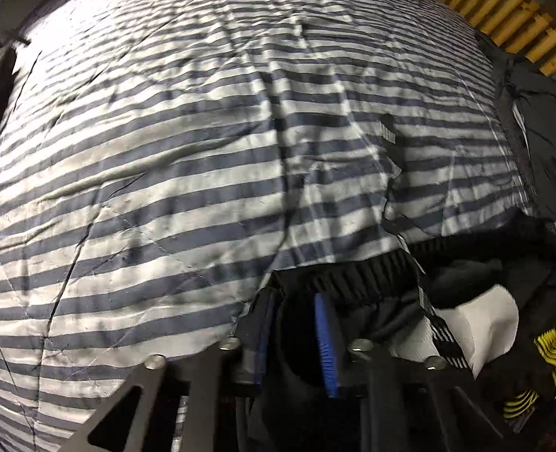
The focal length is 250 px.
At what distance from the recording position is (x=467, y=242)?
0.16 meters

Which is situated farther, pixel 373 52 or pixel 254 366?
pixel 373 52

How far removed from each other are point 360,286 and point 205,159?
123mm

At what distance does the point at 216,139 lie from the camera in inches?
6.11

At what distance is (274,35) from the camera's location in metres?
0.19

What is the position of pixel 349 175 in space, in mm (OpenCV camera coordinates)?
(48, -34, 159)

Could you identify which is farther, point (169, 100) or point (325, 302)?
point (169, 100)

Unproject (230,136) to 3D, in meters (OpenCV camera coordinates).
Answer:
(-0.032, -0.060, 0.157)

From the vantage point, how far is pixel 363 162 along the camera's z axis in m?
0.16

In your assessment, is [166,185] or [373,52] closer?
[166,185]

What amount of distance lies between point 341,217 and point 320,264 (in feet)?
0.11

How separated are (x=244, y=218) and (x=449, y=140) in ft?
0.66

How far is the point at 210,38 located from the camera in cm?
18.0

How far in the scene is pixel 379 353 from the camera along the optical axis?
0.07m

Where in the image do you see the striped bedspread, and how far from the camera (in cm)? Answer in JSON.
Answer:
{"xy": [173, 158], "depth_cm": 15.0}

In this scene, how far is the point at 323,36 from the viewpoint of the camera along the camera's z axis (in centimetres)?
19.7

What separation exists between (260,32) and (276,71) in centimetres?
6.7

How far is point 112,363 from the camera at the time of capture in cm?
11.4
